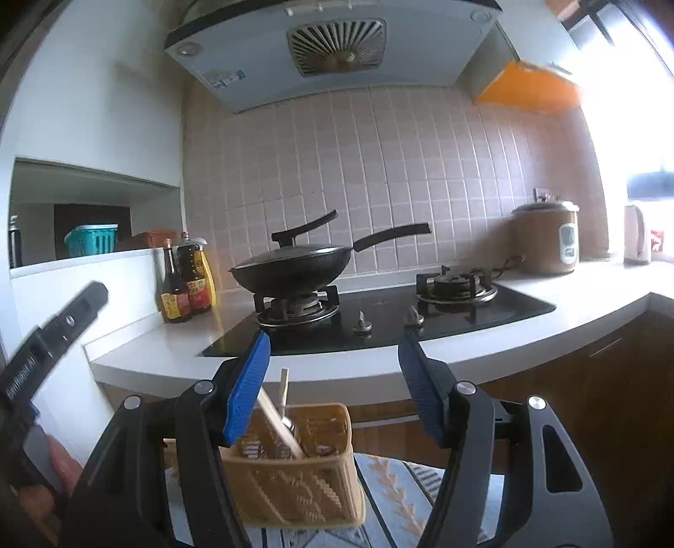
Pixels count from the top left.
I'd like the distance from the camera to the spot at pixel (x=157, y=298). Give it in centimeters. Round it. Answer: 73 centimetres.
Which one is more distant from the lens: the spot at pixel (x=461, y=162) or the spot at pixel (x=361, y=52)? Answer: The spot at pixel (x=461, y=162).
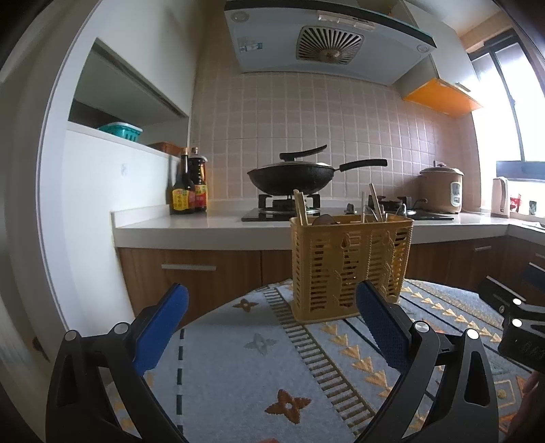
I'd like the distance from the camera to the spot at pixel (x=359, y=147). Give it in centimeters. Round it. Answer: 100 centimetres.
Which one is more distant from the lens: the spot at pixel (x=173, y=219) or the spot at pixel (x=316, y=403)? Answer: The spot at pixel (x=173, y=219).
